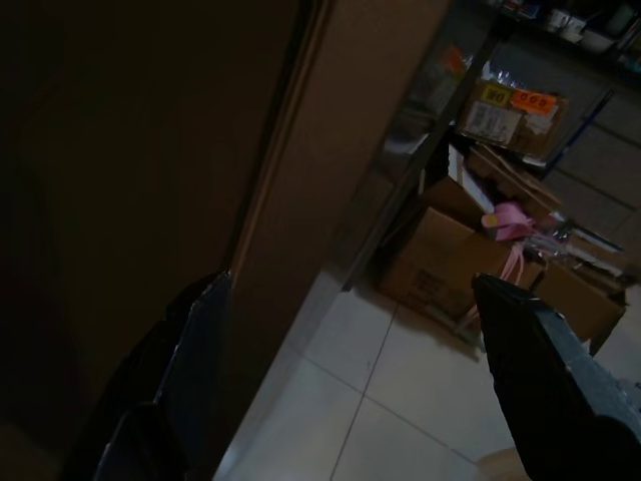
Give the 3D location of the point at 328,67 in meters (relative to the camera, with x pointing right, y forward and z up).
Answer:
(0.003, 0.206, 0.090)

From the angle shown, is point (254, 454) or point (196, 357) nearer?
point (196, 357)

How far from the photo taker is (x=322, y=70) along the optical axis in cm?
20.8

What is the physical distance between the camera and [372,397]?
0.980 meters

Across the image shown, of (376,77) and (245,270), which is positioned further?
(245,270)

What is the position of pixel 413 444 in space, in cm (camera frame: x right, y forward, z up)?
(21.2, 92.2, -47.2)

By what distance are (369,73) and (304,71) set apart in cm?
3.5

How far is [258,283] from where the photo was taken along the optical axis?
302 mm

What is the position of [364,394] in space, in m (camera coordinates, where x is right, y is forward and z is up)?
(0.103, 0.979, -0.376)

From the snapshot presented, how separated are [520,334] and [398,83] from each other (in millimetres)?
154

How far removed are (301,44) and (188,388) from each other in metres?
0.184

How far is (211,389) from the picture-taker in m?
0.092

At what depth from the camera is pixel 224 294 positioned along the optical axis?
105mm

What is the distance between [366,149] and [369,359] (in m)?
0.923

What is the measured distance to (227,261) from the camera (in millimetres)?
303

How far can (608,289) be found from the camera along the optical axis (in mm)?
1117

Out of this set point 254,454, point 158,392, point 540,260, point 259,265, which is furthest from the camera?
point 540,260

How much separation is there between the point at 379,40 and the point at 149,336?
0.572ft

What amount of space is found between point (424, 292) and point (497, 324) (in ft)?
3.790

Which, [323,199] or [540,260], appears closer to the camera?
[323,199]

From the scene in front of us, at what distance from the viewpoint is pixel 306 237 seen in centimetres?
26.6

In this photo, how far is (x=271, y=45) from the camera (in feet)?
0.698

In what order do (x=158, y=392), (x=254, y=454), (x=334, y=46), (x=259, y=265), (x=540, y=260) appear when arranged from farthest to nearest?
1. (x=540, y=260)
2. (x=254, y=454)
3. (x=259, y=265)
4. (x=334, y=46)
5. (x=158, y=392)
